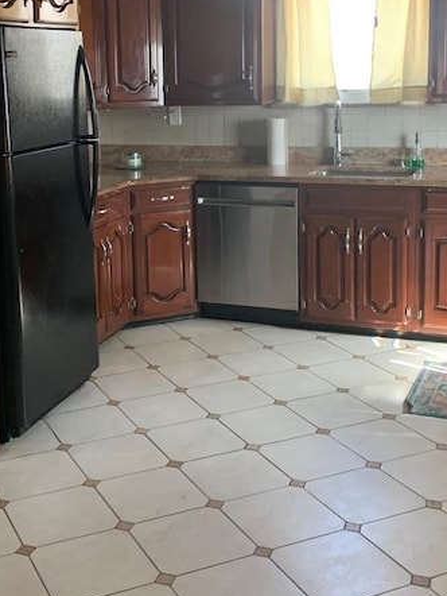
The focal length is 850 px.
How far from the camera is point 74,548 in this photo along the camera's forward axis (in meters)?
2.87

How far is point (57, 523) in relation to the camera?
300 cm

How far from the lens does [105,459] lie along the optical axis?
3449mm

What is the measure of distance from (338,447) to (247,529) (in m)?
0.71

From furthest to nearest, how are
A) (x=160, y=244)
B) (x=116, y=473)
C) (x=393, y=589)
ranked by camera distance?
(x=160, y=244) > (x=116, y=473) > (x=393, y=589)

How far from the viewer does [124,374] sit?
4296 mm

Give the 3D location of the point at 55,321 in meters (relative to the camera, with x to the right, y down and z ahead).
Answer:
(-0.72, 0.10, 3.66)

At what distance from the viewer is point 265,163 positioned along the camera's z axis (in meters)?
5.17

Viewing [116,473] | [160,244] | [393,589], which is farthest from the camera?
[160,244]

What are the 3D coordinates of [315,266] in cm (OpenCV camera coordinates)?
(51, -18, 478)

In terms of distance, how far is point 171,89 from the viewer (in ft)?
16.5

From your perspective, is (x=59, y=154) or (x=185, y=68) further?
(x=185, y=68)

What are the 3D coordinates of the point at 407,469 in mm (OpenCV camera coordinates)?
(692, 641, 3384)

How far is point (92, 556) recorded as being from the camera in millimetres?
2825

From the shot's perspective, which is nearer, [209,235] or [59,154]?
[59,154]

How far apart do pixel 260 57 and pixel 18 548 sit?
3126mm

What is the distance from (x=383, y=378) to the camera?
4259 millimetres

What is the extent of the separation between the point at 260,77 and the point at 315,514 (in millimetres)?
2740

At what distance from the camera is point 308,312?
4880 mm

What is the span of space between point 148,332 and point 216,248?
24.2 inches

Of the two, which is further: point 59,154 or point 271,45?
point 271,45

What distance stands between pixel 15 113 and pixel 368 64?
2479 mm

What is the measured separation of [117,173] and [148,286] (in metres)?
0.70
